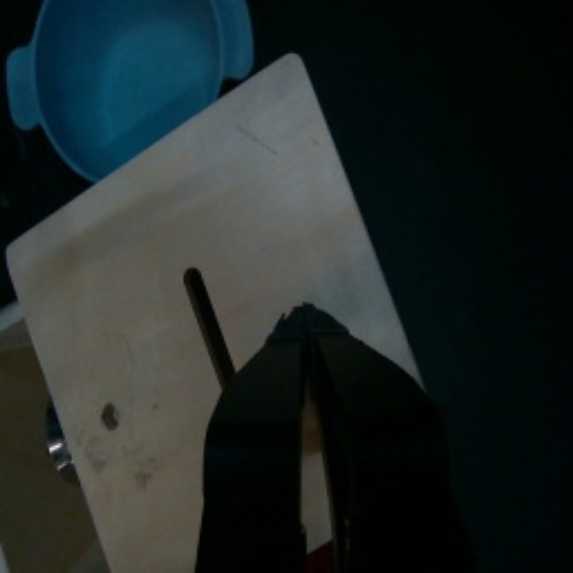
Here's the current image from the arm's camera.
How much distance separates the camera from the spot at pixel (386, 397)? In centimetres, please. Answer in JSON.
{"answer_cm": 8.1}

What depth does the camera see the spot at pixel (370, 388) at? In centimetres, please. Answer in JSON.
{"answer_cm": 8.5}

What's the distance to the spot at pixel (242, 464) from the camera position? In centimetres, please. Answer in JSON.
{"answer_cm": 7.1}

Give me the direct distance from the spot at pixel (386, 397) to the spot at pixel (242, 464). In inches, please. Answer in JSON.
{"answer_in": 1.4}

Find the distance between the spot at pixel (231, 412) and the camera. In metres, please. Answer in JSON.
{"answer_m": 0.079}

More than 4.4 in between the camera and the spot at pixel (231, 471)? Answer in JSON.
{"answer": false}

